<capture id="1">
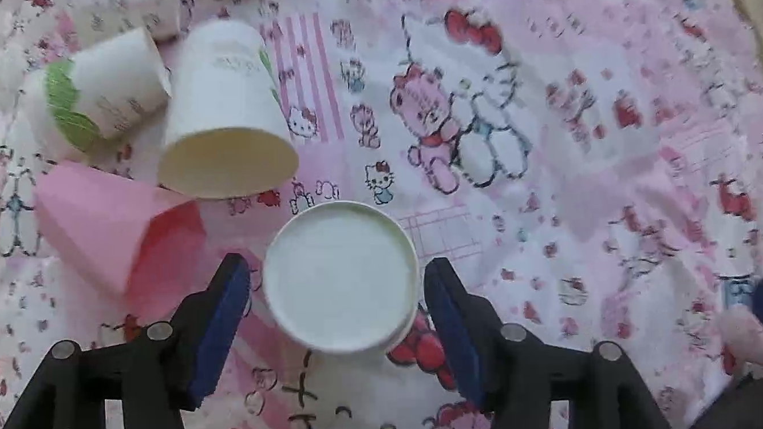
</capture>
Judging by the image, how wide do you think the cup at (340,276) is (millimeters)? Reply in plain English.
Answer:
About 54 mm across.
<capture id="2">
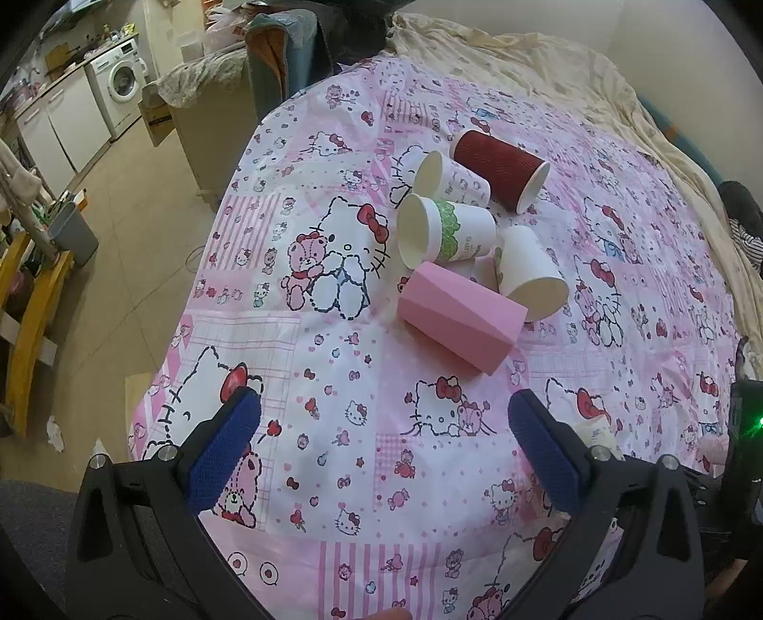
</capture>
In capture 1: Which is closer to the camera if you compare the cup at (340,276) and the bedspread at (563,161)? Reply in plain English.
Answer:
The nearer one is the cup.
